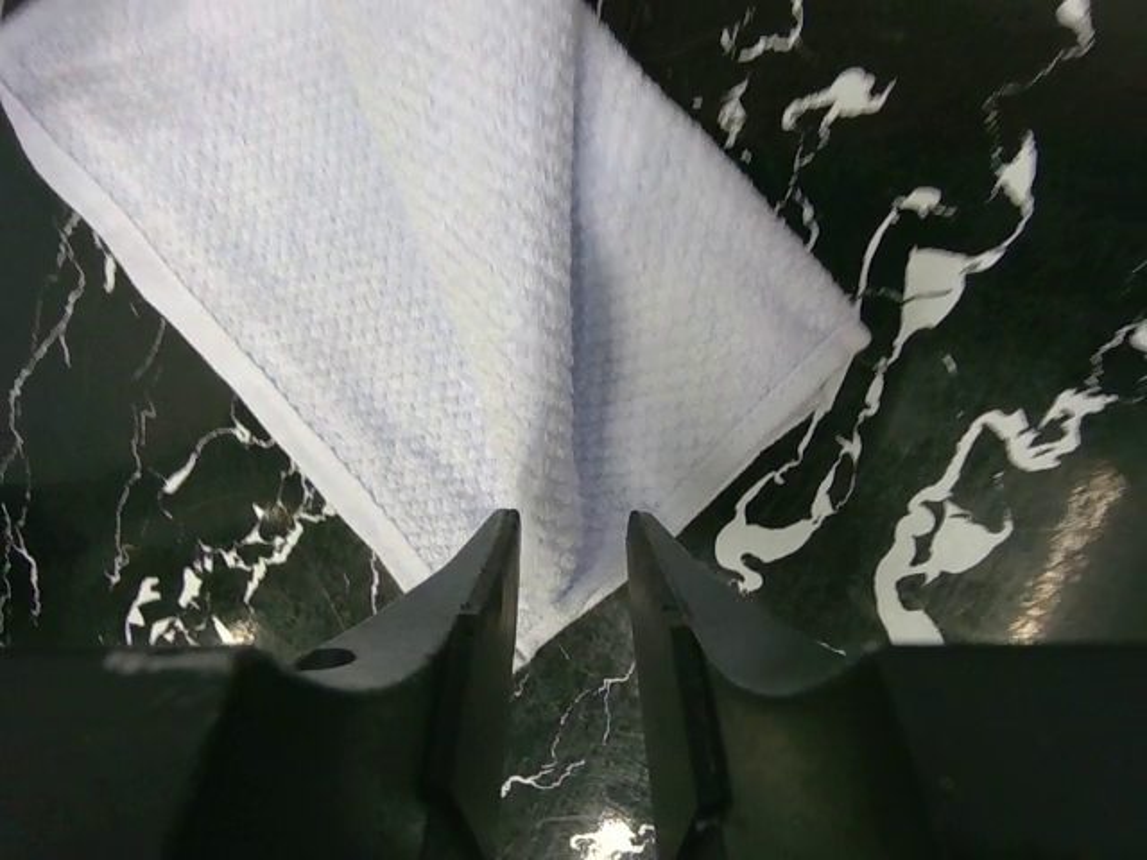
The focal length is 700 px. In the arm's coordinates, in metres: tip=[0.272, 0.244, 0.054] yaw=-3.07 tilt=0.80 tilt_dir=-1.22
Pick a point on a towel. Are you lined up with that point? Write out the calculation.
Towel: at (472, 267)
Where the gripper would land, going straight down: (606, 502)
Offset right in the image ≈ -0.030 m
Offset up in the image ≈ 0.058 m
Image right, in the arm's axes = (cos(yaw), sin(yaw)) = (cos(-3.07), sin(-3.07)) = (-0.997, -0.072)
Image up, in the arm's axes = (-sin(yaw), cos(yaw)) = (0.072, -0.997)
Move = offset right · image right + offset up · image up = -0.030 · (-0.997, -0.072) + 0.058 · (0.072, -0.997) = (0.034, -0.056) m
New position = tip + move = (0.272, 0.244) + (0.034, -0.056) = (0.306, 0.188) m
Distance to move = √(0.034² + (-0.056)²) = 0.066 m
Lined up (within 0.02 m)? 0.066 ≥ 0.02, so no
